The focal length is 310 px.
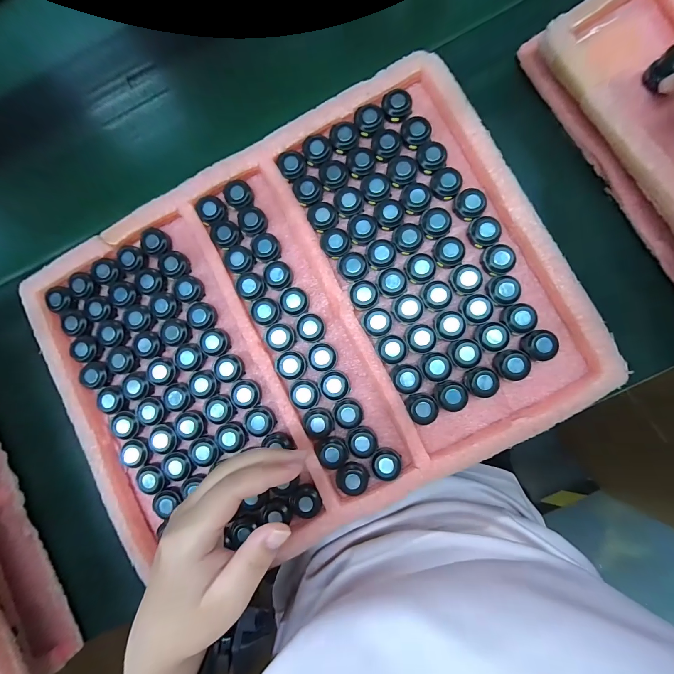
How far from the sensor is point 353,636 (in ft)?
0.64

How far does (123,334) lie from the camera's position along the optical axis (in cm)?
32.4

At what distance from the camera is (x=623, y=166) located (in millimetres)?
281

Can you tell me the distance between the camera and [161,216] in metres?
0.33

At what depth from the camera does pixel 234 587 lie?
172 millimetres

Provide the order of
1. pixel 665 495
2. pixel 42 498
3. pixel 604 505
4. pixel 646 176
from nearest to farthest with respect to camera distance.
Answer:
pixel 646 176, pixel 42 498, pixel 665 495, pixel 604 505

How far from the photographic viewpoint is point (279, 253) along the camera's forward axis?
318mm

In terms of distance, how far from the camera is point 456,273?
29.6cm

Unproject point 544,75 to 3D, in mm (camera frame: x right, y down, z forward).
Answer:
(208, -262, 306)

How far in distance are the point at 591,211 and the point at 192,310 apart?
42.9 centimetres

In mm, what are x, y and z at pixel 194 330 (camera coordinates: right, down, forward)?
(-151, -6, 323)

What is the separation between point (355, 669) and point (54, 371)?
1.231ft

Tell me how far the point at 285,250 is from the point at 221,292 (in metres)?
0.08

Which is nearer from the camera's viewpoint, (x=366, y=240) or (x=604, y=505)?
(x=366, y=240)

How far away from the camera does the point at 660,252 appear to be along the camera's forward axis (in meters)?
0.29

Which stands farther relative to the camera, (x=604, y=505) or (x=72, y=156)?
(x=604, y=505)

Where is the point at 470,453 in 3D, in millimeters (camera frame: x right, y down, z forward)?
(123, 108, 282)

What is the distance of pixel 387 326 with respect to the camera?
0.30 meters

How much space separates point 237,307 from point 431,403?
0.701 ft

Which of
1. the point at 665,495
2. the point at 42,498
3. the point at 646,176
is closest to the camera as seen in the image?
the point at 646,176

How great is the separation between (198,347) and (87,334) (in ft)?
0.41

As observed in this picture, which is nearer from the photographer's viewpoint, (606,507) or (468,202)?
(468,202)

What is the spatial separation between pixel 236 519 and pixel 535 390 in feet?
1.06
